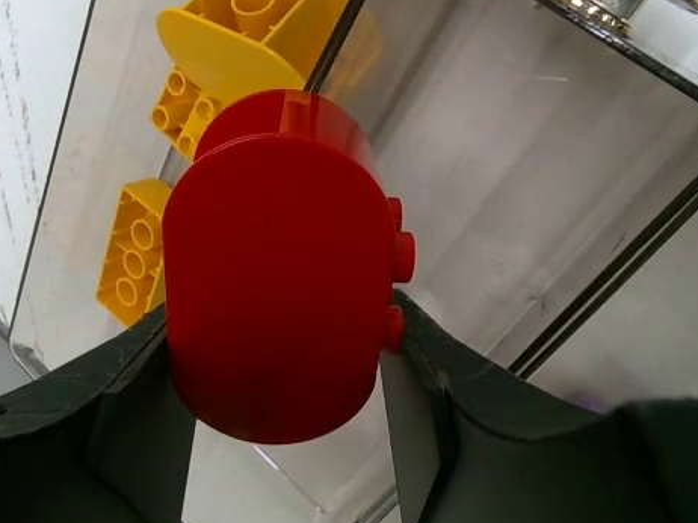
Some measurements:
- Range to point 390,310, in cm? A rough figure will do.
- That's 11 centimeters.
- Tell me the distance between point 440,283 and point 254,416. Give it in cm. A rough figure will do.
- It comes to 11 centimeters.
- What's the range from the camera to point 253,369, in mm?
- Maybe 107 millimeters.
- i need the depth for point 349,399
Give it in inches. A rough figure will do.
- Somewhere near 4 inches.
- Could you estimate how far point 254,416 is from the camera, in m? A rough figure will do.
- Somewhere near 0.11 meters.
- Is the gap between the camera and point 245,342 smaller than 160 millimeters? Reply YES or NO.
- YES.
